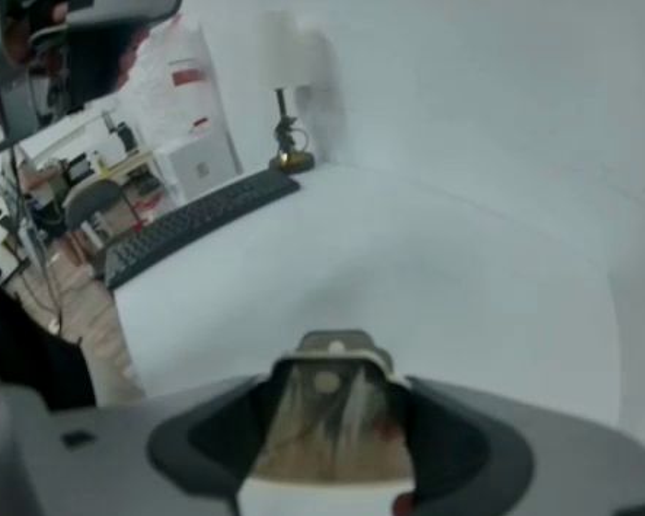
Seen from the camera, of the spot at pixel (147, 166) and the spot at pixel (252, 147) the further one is the spot at pixel (147, 166).
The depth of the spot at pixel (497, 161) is 317 mm.
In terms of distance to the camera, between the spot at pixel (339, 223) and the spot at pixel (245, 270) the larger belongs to the spot at pixel (339, 223).
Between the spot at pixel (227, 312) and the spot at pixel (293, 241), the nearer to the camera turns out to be the spot at pixel (227, 312).
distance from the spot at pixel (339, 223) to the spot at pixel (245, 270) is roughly 178 mm
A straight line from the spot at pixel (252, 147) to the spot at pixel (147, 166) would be 4301 mm long.
